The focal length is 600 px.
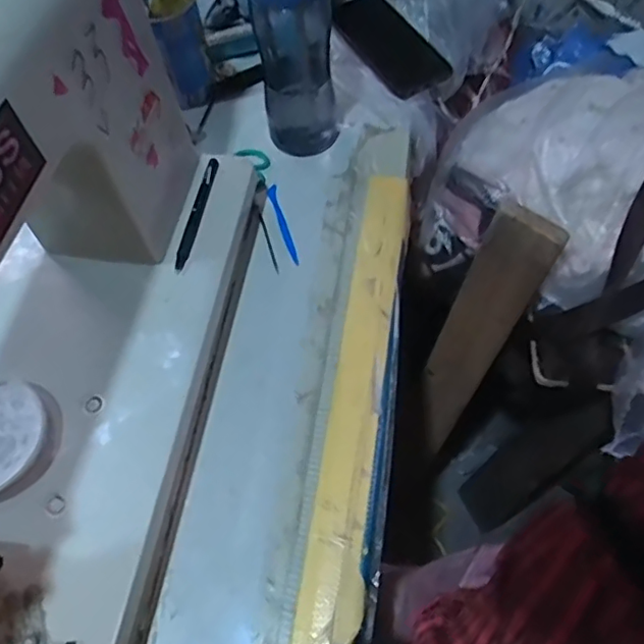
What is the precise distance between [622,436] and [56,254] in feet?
2.000

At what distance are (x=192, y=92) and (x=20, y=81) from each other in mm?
366

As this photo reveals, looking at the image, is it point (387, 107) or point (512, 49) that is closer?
point (387, 107)

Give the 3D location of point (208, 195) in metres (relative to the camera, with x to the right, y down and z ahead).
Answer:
(-0.104, -0.116, 0.544)

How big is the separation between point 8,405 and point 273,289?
237mm

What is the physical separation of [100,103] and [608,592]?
40.6cm

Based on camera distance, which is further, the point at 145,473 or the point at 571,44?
the point at 571,44

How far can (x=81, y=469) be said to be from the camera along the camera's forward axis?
42.5cm

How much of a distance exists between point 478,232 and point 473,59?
0.792 feet

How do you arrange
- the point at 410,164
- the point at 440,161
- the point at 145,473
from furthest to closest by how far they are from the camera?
the point at 440,161, the point at 410,164, the point at 145,473

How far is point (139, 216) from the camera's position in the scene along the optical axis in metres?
0.464

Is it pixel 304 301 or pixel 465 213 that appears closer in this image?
pixel 304 301

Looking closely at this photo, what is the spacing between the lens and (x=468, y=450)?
3.967ft

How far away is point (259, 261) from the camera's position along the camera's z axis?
57.3 cm

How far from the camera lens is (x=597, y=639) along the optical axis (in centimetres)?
27.7

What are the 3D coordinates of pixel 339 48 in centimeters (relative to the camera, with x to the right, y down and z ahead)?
(2.1, -32.9, 71.5)

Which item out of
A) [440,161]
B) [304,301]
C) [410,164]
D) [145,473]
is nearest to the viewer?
[145,473]

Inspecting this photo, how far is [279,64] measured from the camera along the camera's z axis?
56.4 centimetres

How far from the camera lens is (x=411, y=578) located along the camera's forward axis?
56.0cm

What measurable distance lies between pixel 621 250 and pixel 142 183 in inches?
19.44

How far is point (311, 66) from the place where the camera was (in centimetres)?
57.8

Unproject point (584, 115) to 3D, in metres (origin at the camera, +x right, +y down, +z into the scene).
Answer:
(0.298, -0.234, 0.675)

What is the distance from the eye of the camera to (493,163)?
0.706 meters
